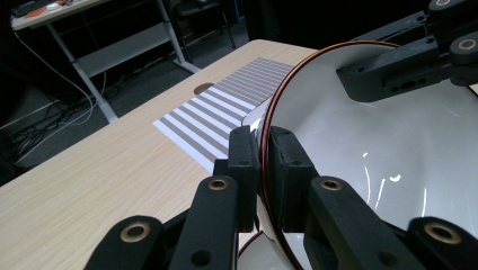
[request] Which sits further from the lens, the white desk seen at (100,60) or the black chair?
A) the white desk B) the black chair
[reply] B) the black chair
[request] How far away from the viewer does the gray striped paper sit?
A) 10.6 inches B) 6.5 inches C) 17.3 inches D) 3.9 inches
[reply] C) 17.3 inches
